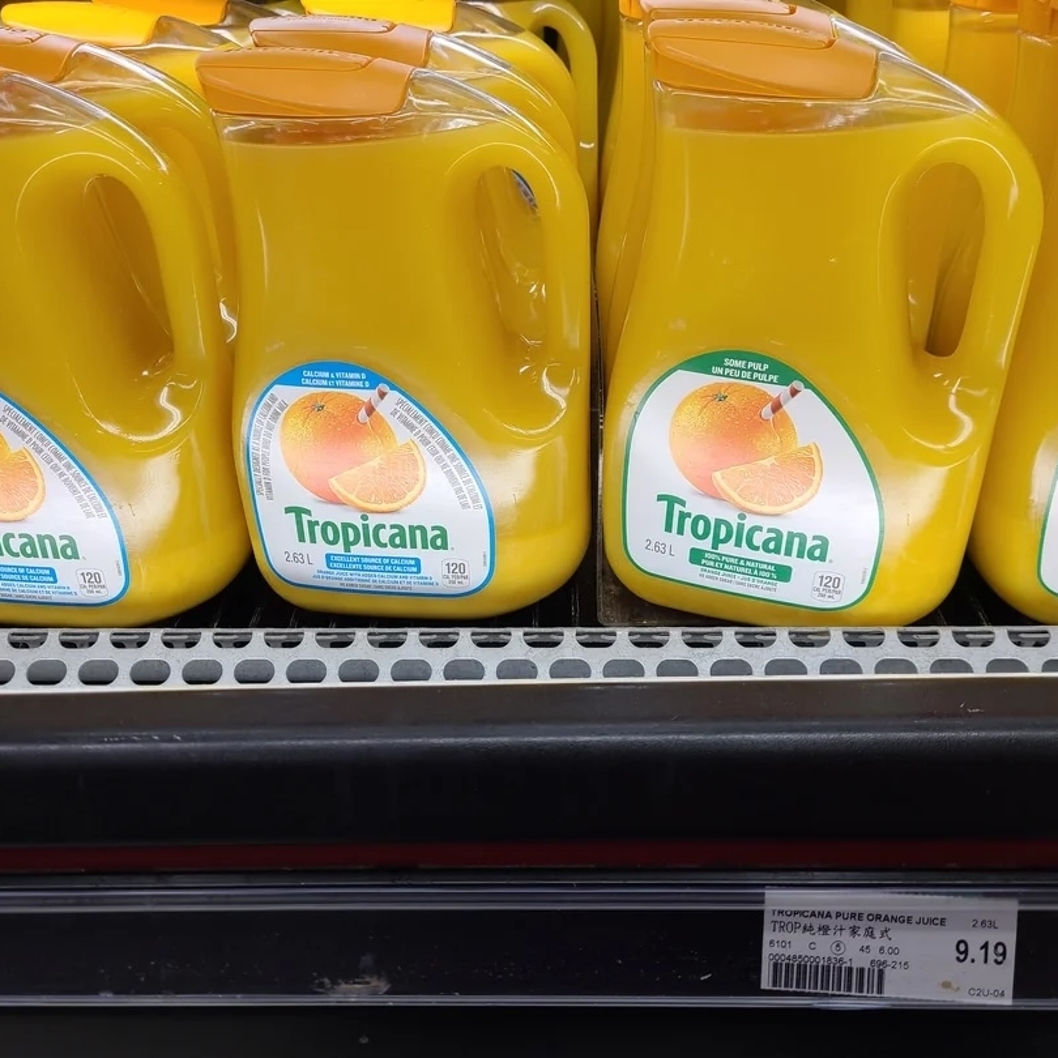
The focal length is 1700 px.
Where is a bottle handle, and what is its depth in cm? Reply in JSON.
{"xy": [989, 286], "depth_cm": 69.5}
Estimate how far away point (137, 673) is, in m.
0.693
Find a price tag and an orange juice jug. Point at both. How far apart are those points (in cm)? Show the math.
Price tag: pixel (891, 946), depth ≈ 71.4 cm
Orange juice jug: pixel (801, 333), depth ≈ 70.6 cm
Offset across the image ≈ 25.9 cm
Depth offset = 71.4 - 70.6 = 0.8 cm
Distance = √(offset across the image² + depth offset²) = √(25.9² + 0.8²) = 25.9 cm
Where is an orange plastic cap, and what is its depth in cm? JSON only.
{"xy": [762, 56], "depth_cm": 65.3}
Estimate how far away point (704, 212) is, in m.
0.693
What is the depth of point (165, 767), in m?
0.653
